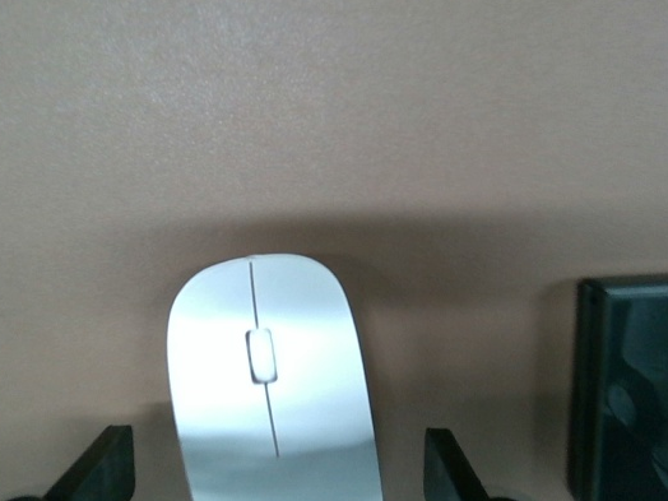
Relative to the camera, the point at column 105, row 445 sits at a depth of 0.133 m.
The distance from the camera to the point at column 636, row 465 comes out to 0.171 m.
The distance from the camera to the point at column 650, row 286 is 0.161 m.
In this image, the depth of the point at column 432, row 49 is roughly 0.151 m.
